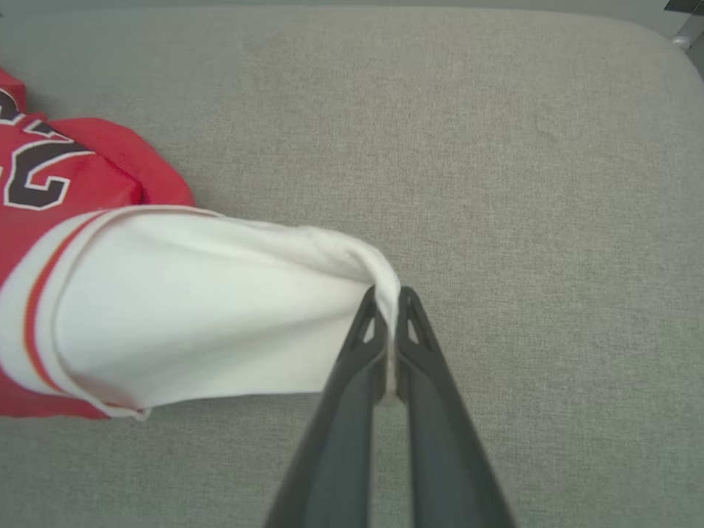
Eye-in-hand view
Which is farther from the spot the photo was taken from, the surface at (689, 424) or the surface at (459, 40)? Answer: surface at (459, 40)
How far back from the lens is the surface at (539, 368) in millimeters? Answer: 211
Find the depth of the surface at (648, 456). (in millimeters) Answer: 191
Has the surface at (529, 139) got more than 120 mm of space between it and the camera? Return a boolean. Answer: True
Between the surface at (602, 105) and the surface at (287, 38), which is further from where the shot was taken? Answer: surface at (287, 38)
